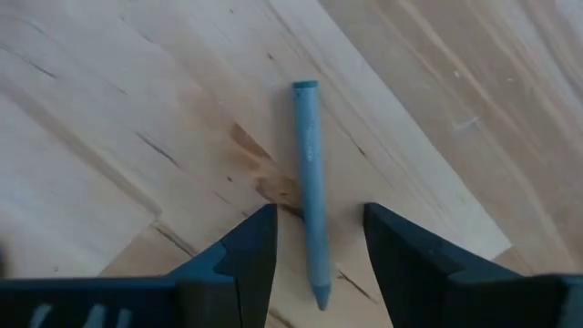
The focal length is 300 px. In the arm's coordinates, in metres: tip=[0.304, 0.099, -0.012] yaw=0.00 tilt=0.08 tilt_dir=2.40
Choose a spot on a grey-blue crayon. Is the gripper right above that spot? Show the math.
Grey-blue crayon: pixel (310, 186)
Going straight down, the gripper lands at: (325, 214)
Offset right in the picture ≈ -0.006 m
Offset up in the picture ≈ 0.013 m
Picture right, in the arm's axes = (cos(yaw), sin(yaw)) = (cos(0.00), sin(0.00)) = (1.000, 0.000)
Picture up, in the arm's axes = (-sin(yaw), cos(yaw)) = (0.000, 1.000)
Move = offset right × picture right + offset up × picture up = -0.006 × (1.000, 0.000) + 0.013 × (0.000, 1.000) = (-0.006, 0.013) m
Target = tip + move = (0.304, 0.099) + (-0.006, 0.013) = (0.298, 0.112) m
Distance to move = √((-0.006)² + 0.013²) = 0.014 m
Lined up (within 0.02 m)? 0.014 < 0.02, so yes
